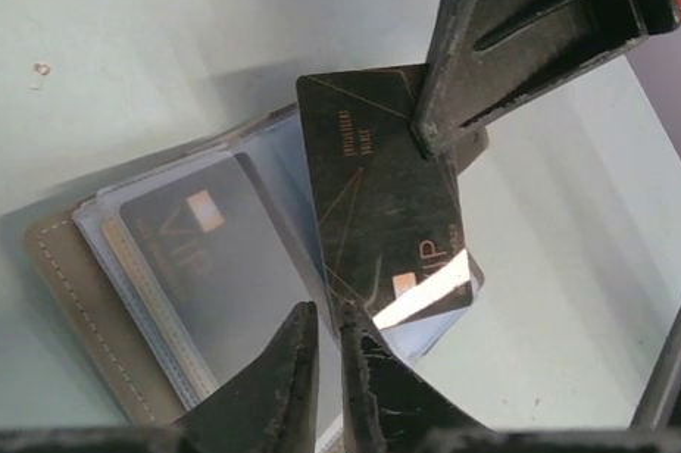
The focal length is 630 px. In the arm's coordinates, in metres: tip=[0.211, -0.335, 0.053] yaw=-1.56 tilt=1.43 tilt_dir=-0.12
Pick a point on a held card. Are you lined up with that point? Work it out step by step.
Held card: at (378, 190)
Spot straight below the gripper: (218, 365)
Error right in the picture ≈ 0.034 m
Error up in the picture ≈ 0.058 m
Picture right, in the arm's axes = (cos(yaw), sin(yaw)) = (cos(-1.56), sin(-1.56)) = (0.011, -1.000)
Picture up, in the arm's axes = (-sin(yaw), cos(yaw)) = (1.000, 0.011)
Move = error right × picture right + error up × picture up = 0.034 × (0.011, -1.000) + 0.058 × (1.000, 0.011) = (0.058, -0.033) m
Target = tip + move = (0.211, -0.335) + (0.058, -0.033) = (0.269, -0.368) m
Length of the move = √(0.058² + (-0.033)²) = 0.067 m
Lined up (within 0.02 m)? 0.067 ≥ 0.02, so no
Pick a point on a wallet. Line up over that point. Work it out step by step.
Wallet: at (194, 253)
Spot straight below the gripper: (218, 365)
Error right in the picture ≈ -0.018 m
Error up in the picture ≈ 0.025 m
Picture right, in the arm's axes = (cos(yaw), sin(yaw)) = (cos(-1.56), sin(-1.56)) = (0.011, -1.000)
Picture up, in the arm's axes = (-sin(yaw), cos(yaw)) = (1.000, 0.011)
Move = error right × picture right + error up × picture up = -0.018 × (0.011, -1.000) + 0.025 × (1.000, 0.011) = (0.025, 0.018) m
Target = tip + move = (0.211, -0.335) + (0.025, 0.018) = (0.236, -0.317) m
Length of the move = √(0.025² + 0.018²) = 0.031 m
Already lined up (within 0.02 m)? 0.031 ≥ 0.02, so no
